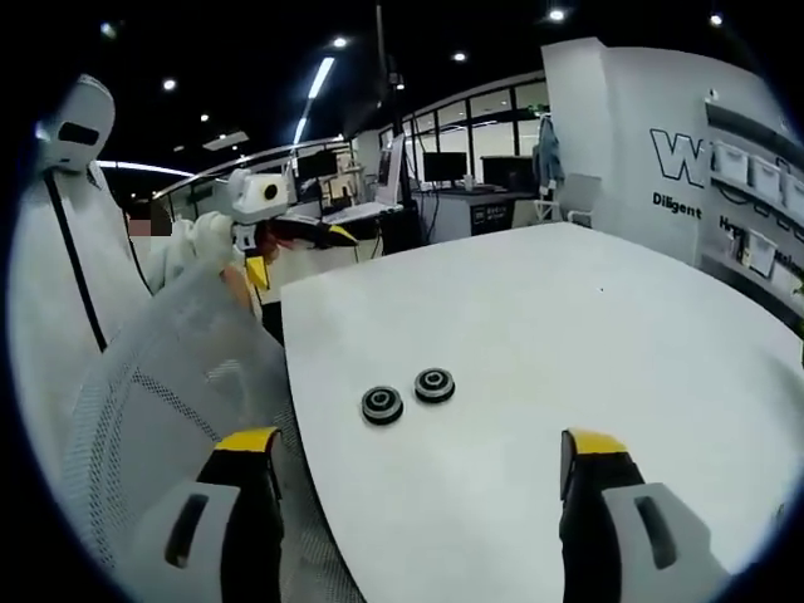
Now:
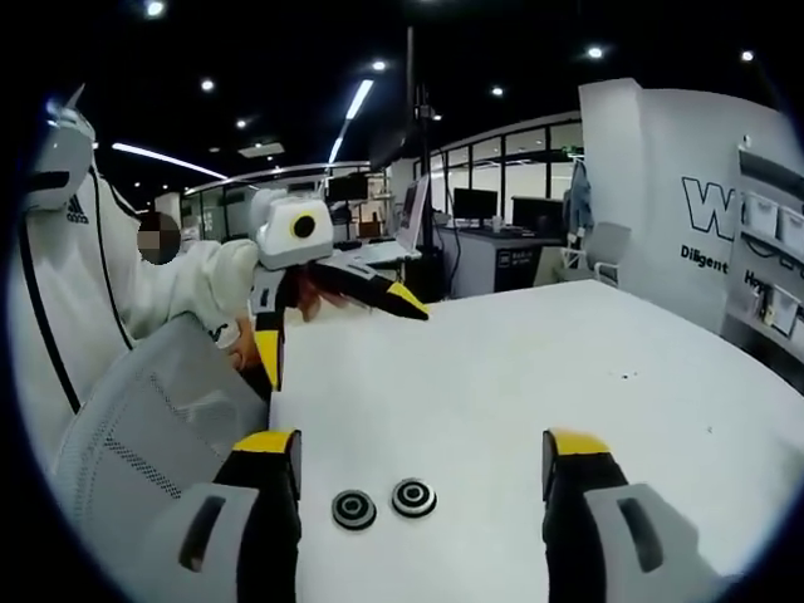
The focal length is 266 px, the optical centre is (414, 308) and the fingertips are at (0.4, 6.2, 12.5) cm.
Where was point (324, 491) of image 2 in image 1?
[350, 397]
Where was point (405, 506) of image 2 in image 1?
[427, 391]
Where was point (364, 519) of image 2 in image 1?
[392, 410]
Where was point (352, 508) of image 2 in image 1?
[381, 400]
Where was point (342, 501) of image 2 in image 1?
[371, 396]
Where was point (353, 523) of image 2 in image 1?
[382, 416]
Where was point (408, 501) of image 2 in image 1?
[430, 386]
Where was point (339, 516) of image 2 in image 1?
[369, 410]
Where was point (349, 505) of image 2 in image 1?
[378, 398]
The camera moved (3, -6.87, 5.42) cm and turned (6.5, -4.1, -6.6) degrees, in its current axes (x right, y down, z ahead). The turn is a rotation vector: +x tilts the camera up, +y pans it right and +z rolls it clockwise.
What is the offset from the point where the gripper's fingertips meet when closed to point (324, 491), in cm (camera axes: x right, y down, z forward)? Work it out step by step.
In image 1: (350, 397)
Lens distortion: too large to triangulate
Estimated depth ≈ 22.4 cm
Right of the camera ≈ -9.7 cm
Down from the camera ≈ 19.7 cm
From the fingertips = (right, down, depth) − fingertips = (-9.7, 19.7, 22.4) − (0.4, 6.2, 12.5) = (-10.1, 13.5, 9.9) cm
Between the fingers? no
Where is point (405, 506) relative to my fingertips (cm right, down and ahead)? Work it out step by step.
In image 1: (427, 391)
Lens distortion: too large to triangulate
Estimated depth ≈ 19.9 cm
Right of the camera ≈ -0.9 cm
Down from the camera ≈ 18.7 cm
From the fingertips = (right, down, depth) − fingertips = (-0.9, 18.7, 19.9) − (0.4, 6.2, 12.5) = (-1.3, 12.5, 7.4) cm
Between the fingers? no
